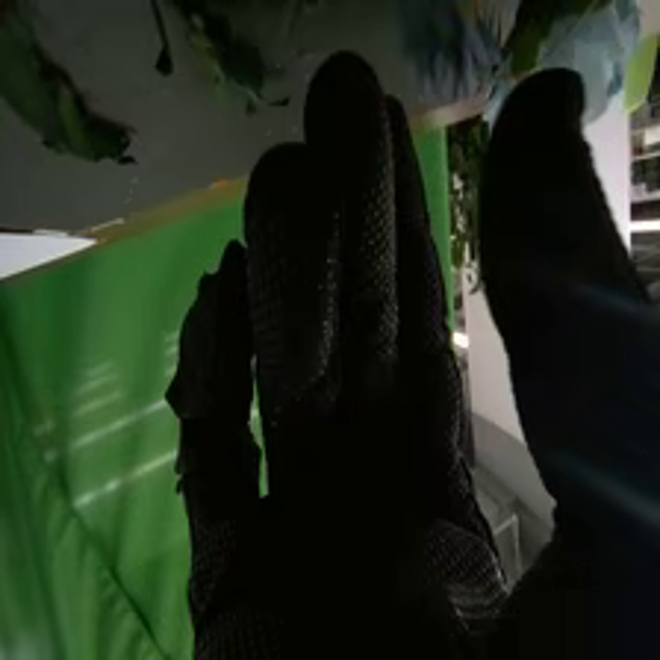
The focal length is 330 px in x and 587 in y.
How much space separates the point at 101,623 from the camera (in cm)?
120.7

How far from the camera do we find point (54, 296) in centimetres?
111.6

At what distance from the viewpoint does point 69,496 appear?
3.795ft

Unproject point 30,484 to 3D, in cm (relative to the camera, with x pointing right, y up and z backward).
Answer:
(-102.3, -29.9, -111.7)

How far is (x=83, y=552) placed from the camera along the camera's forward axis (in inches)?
46.37

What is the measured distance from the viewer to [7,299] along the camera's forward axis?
3.521ft

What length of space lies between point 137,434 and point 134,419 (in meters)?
0.03

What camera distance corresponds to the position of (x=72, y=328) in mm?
1140

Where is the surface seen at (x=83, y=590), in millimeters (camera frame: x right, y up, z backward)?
(-894, -531, -1182)

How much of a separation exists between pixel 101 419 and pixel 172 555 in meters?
0.39

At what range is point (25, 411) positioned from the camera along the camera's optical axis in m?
1.10

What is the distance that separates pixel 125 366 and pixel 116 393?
2.40 inches

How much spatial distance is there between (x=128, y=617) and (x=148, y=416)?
43.2cm

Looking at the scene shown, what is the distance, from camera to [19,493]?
1.11 metres
